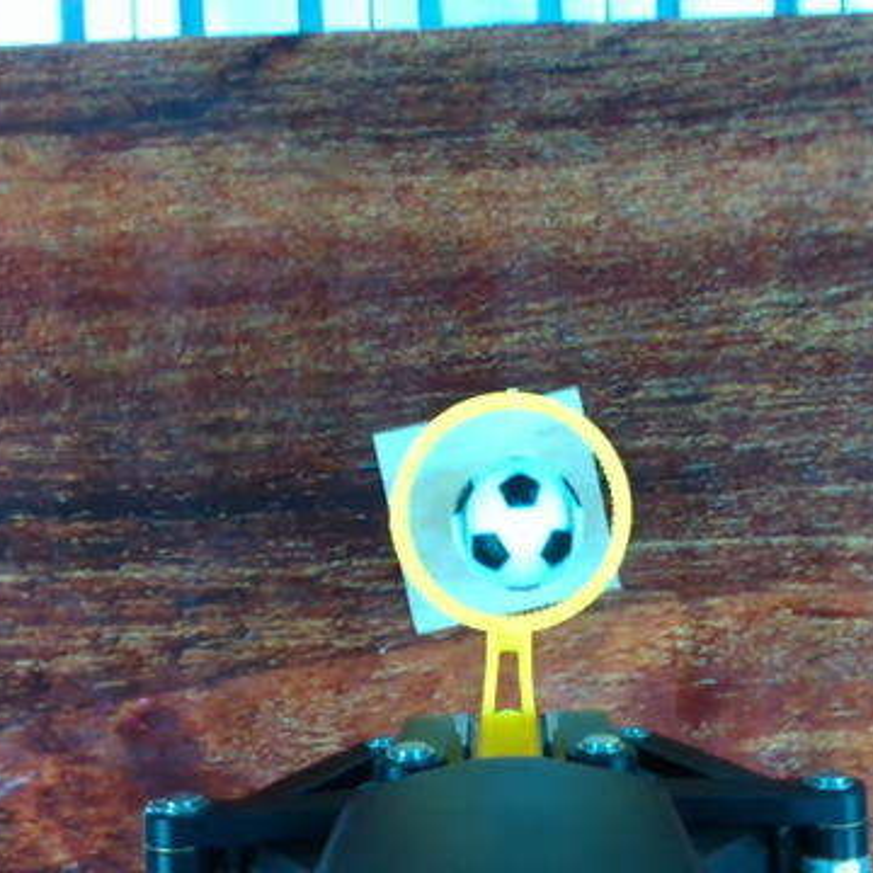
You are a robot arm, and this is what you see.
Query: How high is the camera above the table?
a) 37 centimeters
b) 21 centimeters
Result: a)
